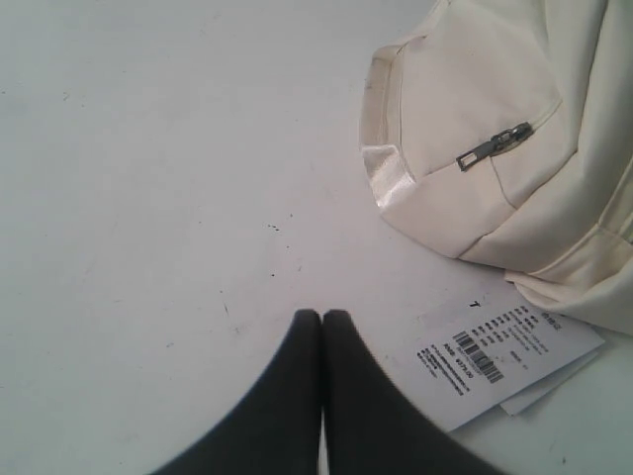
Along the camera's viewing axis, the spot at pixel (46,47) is 50.3 cm out.
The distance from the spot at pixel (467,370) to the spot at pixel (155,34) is 46.6 cm.
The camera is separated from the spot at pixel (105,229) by 31.7 cm.
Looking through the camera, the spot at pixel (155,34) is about 53.0 cm away.
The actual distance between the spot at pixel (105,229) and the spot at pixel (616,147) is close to 28.6 cm.
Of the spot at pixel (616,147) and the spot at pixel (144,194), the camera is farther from the spot at pixel (144,194).
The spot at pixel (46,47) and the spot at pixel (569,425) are 54.8 cm apart.
